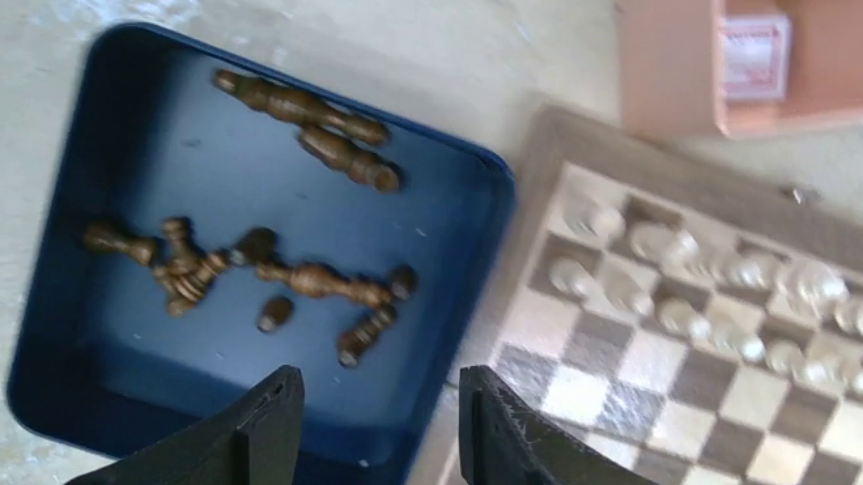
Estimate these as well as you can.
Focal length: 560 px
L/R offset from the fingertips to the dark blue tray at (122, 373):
left by 15.0 centimetres
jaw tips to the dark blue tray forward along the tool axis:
8.5 centimetres
